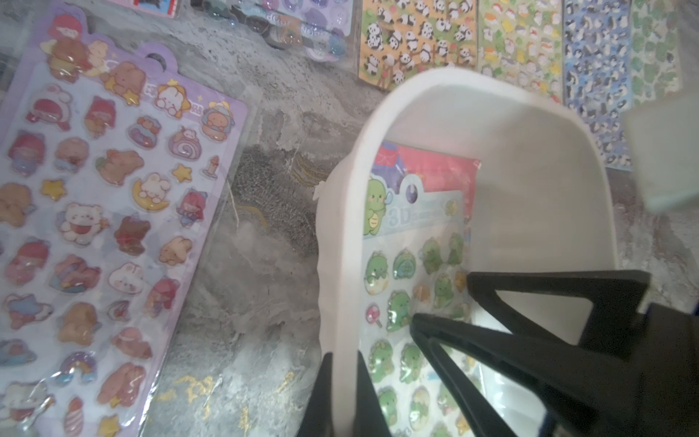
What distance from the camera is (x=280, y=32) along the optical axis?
5.74 inches

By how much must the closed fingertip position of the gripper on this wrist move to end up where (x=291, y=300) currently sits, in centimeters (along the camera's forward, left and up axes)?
(4.4, 3.0, 0.9)

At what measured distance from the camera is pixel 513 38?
20.2 centimetres

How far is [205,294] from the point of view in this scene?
12.8cm

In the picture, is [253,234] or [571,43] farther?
[571,43]

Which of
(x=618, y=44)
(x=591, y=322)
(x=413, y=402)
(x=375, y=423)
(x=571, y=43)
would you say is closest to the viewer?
(x=375, y=423)

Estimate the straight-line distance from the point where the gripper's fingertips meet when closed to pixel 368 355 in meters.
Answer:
0.031

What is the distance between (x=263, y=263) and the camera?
0.137 meters

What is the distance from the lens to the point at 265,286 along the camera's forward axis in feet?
0.447

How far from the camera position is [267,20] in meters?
0.144

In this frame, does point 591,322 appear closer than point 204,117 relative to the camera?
Yes

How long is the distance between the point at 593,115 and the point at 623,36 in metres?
0.097

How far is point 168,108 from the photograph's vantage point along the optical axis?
12.7cm

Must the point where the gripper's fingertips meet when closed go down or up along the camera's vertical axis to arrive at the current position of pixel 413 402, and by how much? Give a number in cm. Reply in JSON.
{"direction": "down", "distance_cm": 3.8}

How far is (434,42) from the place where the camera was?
7.04 inches

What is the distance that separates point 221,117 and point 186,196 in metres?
0.044

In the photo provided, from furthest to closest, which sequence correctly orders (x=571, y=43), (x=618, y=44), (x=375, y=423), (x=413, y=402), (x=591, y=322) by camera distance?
(x=618, y=44) → (x=571, y=43) → (x=413, y=402) → (x=591, y=322) → (x=375, y=423)

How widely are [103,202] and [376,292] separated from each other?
5.46 inches

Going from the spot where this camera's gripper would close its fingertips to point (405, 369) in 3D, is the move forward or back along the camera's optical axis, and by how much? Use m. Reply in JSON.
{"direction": "forward", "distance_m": 0.033}

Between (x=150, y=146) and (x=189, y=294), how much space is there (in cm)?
7.3

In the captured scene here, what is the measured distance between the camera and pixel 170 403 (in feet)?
0.395

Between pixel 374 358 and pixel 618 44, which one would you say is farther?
pixel 618 44

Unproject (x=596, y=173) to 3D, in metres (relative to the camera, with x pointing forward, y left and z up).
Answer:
(0.122, -0.126, 0.023)

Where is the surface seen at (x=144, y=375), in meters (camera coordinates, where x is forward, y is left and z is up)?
(0.118, 0.096, -0.069)

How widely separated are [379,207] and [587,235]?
0.358 feet

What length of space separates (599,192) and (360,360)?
0.142 metres

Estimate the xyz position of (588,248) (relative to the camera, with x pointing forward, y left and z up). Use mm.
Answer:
(128, -128, -12)
